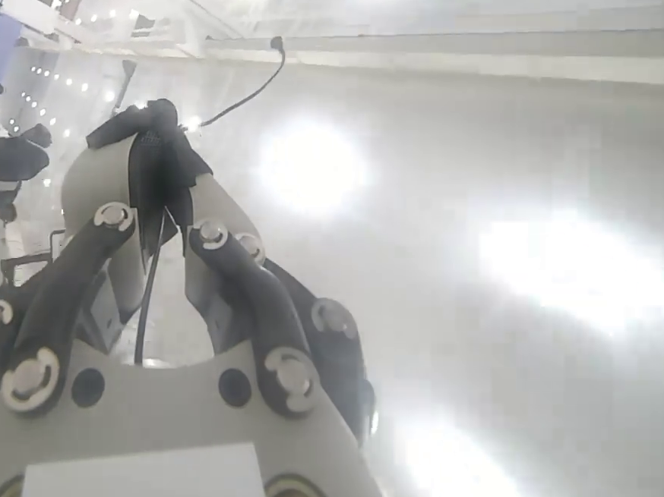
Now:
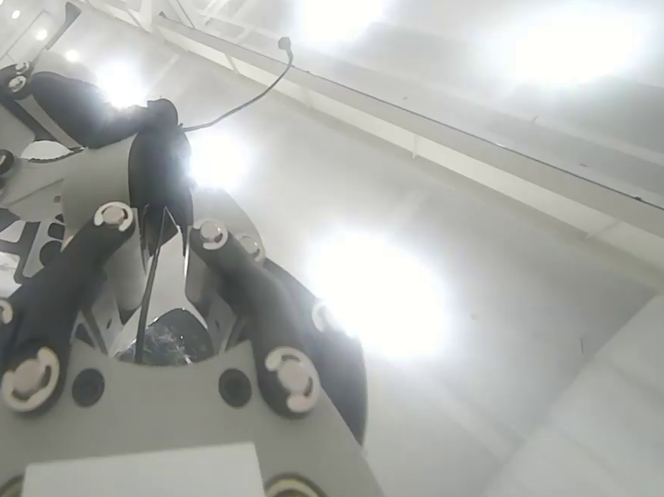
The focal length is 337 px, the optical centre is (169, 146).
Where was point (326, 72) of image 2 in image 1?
[403, 27]
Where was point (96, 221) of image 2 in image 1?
on the gripper
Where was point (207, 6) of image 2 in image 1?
[249, 12]
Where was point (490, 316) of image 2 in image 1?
out of view
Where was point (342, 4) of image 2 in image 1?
out of view
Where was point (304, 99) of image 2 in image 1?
[388, 64]
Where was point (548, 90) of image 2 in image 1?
out of view
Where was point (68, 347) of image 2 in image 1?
on the gripper
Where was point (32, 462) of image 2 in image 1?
on the gripper
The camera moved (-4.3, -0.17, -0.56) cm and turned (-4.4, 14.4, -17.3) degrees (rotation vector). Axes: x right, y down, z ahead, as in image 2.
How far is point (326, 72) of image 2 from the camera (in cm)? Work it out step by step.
In image 1: (403, 27)
Lens distortion: small
With the camera's turn undone = (403, 27) rotated by (4.4, -14.4, 17.3) degrees = (323, 71)
Parallax in x = 323 - 326 = -3 px, too small to triangulate
Depth by eye: about 396.8 cm
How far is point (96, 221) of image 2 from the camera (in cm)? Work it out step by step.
In image 1: it moves with the camera, so can't triangulate
Depth by eye: about 9.1 cm
